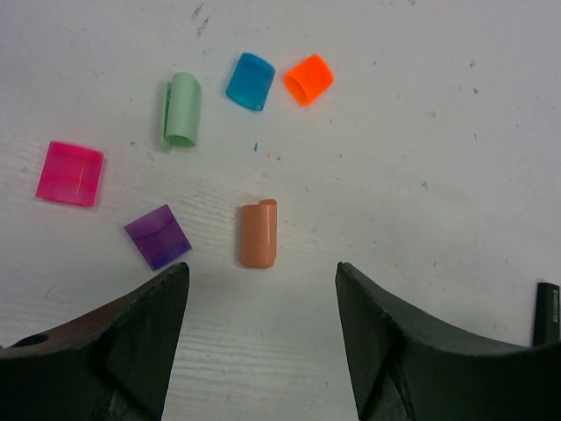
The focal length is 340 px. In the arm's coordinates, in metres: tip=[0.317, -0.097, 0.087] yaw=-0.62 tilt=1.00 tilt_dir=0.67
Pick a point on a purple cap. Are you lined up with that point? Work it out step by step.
Purple cap: at (159, 237)
Where the gripper would land if lowered vertically: (222, 262)
Error right in the picture ≈ -0.040 m
Error up in the picture ≈ 0.015 m
Picture right, in the arm's axes = (cos(yaw), sin(yaw)) = (cos(-0.62), sin(-0.62)) = (0.814, -0.581)
Picture up, in the arm's axes = (-sin(yaw), cos(yaw)) = (0.581, 0.814)
Move = error right × picture right + error up × picture up = -0.040 × (0.814, -0.581) + 0.015 × (0.581, 0.814) = (-0.024, 0.035) m
Goal = tip + move = (0.317, -0.097) + (-0.024, 0.035) = (0.293, -0.062) m
Distance to move = √((-0.024)² + 0.035²) = 0.042 m
Lined up (within 0.02 m)? 0.042 ≥ 0.02, so no
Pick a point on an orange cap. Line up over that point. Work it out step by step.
Orange cap: at (258, 247)
Where the gripper would land if lowered vertically: (222, 262)
Error right in the picture ≈ 0.017 m
Error up in the picture ≈ 0.009 m
Picture right, in the arm's axes = (cos(yaw), sin(yaw)) = (cos(-0.62), sin(-0.62)) = (0.814, -0.581)
Picture up, in the arm's axes = (-sin(yaw), cos(yaw)) = (0.581, 0.814)
Move = error right × picture right + error up × picture up = 0.017 × (0.814, -0.581) + 0.009 × (0.581, 0.814) = (0.019, -0.003) m
Goal = tip + move = (0.317, -0.097) + (0.019, -0.003) = (0.336, -0.100) m
Distance to move = √(0.019² + (-0.003)²) = 0.019 m
Lined up to begin with (within 0.02 m)? 0.019 < 0.02, so yes
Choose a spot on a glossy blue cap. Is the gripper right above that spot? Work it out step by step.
Glossy blue cap: at (254, 74)
Where the gripper would land if lowered vertically: (222, 262)
Error right in the picture ≈ 0.015 m
Error up in the picture ≈ 0.122 m
Picture right, in the arm's axes = (cos(yaw), sin(yaw)) = (cos(-0.62), sin(-0.62)) = (0.814, -0.581)
Picture up, in the arm's axes = (-sin(yaw), cos(yaw)) = (0.581, 0.814)
Move = error right × picture right + error up × picture up = 0.015 × (0.814, -0.581) + 0.122 × (0.581, 0.814) = (0.083, 0.091) m
Goal = tip + move = (0.317, -0.097) + (0.083, 0.091) = (0.400, -0.006) m
Distance to move = √(0.083² + 0.091²) = 0.123 m
Lined up (within 0.02 m)? 0.123 ≥ 0.02, so no
